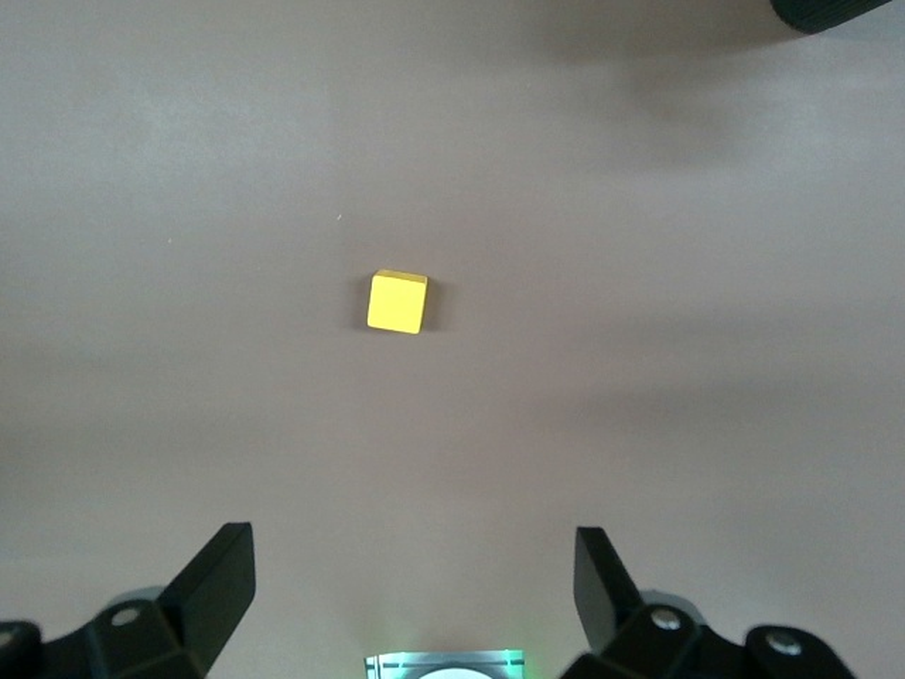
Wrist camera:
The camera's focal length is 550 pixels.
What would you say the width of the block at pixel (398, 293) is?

Roughly 1.9 inches.

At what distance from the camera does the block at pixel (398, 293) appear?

Roughly 19.9 inches.

